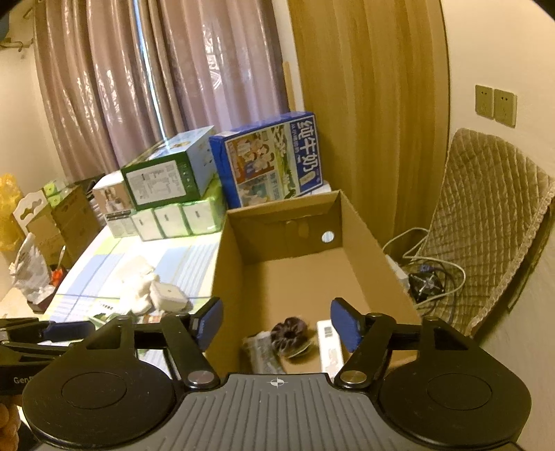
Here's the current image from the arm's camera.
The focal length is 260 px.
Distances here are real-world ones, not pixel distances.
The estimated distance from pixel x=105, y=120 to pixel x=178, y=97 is 1.8ft.
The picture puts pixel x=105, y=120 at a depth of 4.5ft.
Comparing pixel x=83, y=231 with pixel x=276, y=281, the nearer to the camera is pixel x=276, y=281.
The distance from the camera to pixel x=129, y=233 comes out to 2.3ft.
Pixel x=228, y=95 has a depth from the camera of 4.4ft.
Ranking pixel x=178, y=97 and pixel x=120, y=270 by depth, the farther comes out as pixel x=178, y=97.
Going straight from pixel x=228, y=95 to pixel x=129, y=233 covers 3.4ft.
